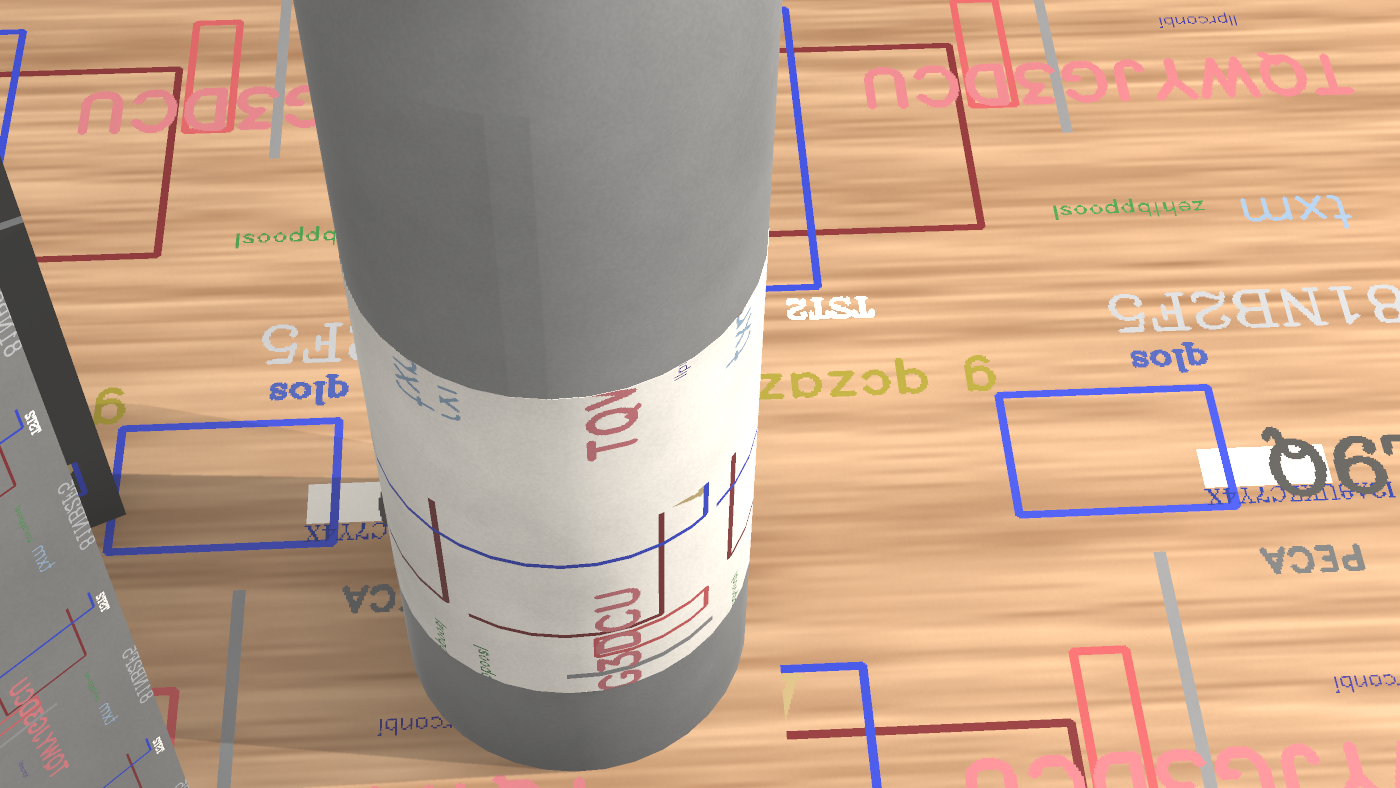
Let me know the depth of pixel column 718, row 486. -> 18.7 in.
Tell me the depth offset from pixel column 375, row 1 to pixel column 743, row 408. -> 4.2 in.
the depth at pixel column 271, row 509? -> 23.3 in.
